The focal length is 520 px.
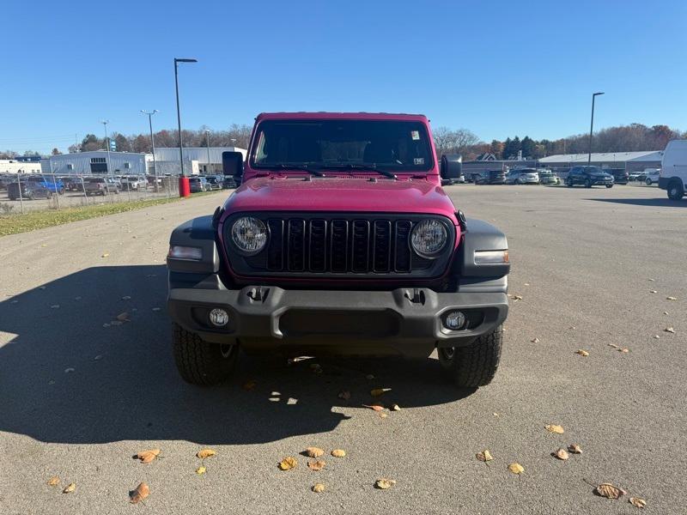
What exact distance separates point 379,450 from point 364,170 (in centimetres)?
232

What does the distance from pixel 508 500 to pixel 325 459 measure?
0.98 m

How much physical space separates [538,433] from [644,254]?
25.5 ft

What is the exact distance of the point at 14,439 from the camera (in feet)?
10.0

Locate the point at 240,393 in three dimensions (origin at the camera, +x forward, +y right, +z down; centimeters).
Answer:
(372, -74, 98)

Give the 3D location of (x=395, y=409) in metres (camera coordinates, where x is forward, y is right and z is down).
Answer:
(3.49, 0.35, 1.03)

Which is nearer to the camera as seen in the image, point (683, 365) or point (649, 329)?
point (683, 365)

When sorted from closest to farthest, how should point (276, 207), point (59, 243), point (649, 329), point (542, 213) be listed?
point (276, 207) → point (649, 329) → point (59, 243) → point (542, 213)

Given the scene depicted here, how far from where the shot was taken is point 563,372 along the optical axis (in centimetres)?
412

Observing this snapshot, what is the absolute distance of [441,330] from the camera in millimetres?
2914

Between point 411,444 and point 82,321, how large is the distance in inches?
153

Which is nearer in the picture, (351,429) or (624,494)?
(624,494)

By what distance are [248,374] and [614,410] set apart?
2.63 meters

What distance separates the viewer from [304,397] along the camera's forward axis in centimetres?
365

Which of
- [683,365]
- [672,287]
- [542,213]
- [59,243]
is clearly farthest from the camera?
[542,213]

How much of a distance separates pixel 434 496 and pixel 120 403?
2.19 meters

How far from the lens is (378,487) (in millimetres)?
2650

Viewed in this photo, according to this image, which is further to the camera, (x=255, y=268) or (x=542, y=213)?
(x=542, y=213)

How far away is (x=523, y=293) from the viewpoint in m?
6.67

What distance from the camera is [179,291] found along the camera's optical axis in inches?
119

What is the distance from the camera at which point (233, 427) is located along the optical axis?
324 cm

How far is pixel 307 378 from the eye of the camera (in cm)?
396

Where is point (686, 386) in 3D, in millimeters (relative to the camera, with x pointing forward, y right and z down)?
(3844, 2548, 960)
